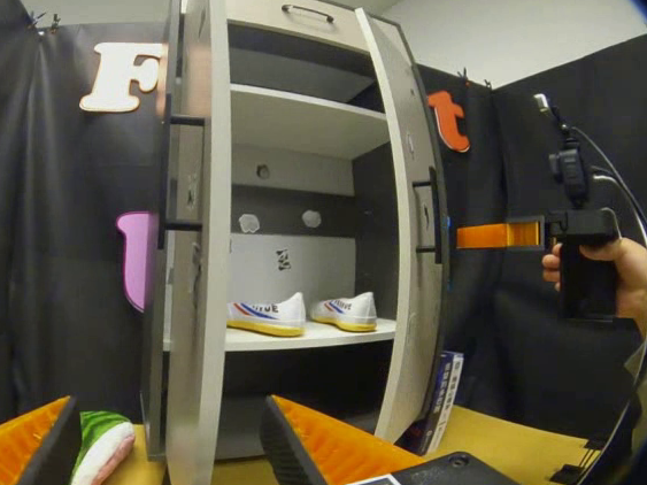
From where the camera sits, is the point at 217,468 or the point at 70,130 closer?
the point at 217,468

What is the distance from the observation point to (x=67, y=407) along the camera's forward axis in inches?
4.15

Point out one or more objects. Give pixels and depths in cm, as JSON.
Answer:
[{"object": "cabinet shelf", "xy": [309, 338], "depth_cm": 54.5}]

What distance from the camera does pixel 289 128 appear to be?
0.735 m

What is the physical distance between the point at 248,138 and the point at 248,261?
12.22 inches

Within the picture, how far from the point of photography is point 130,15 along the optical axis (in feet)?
3.077

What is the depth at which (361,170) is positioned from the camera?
919mm

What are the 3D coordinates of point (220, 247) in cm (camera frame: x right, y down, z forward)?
(-6.7, 0.4, 23.2)

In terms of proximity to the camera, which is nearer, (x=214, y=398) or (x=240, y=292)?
(x=214, y=398)

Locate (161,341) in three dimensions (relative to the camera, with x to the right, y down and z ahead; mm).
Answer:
(-208, 155, 439)

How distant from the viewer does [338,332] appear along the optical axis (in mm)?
609

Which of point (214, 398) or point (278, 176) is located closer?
point (214, 398)

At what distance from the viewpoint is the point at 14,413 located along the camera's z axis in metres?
0.602

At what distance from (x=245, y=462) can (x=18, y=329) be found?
2.233 ft

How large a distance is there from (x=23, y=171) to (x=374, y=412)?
3.536 feet

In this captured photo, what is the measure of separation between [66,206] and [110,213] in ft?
0.410

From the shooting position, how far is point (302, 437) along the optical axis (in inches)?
4.64

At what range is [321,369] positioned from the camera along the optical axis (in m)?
0.826
